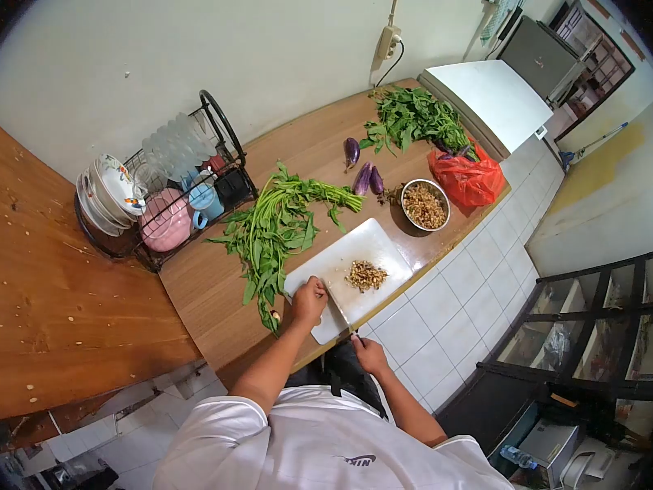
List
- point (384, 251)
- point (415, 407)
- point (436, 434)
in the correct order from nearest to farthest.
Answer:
point (436, 434) < point (415, 407) < point (384, 251)

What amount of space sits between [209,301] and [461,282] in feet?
5.192

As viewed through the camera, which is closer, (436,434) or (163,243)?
(436,434)

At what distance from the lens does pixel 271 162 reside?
2.716 ft

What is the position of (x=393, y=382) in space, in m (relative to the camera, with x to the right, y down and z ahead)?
(0.158, 0.317, 0.506)

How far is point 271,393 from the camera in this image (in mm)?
411

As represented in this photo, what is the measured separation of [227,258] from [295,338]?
0.341 m

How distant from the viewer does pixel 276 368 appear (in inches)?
17.93

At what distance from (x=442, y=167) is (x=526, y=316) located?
1549mm

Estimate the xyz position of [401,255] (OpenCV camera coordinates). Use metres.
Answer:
(0.241, 0.031, 0.780)

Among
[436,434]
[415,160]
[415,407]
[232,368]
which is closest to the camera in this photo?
[436,434]

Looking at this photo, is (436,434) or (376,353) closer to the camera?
(436,434)

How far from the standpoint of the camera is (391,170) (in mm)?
855

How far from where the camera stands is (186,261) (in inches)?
28.28

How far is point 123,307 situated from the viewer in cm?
43.8

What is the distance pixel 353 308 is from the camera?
721 millimetres

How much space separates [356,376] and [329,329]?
16.9cm

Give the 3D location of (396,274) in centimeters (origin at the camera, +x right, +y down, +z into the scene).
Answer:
(21.9, 9.1, 76.0)

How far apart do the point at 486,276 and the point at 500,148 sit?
3.475ft

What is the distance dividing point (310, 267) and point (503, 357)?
160.2 cm

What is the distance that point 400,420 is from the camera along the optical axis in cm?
42.8

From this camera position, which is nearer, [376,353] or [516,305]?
[376,353]

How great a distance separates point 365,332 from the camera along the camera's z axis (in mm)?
1426
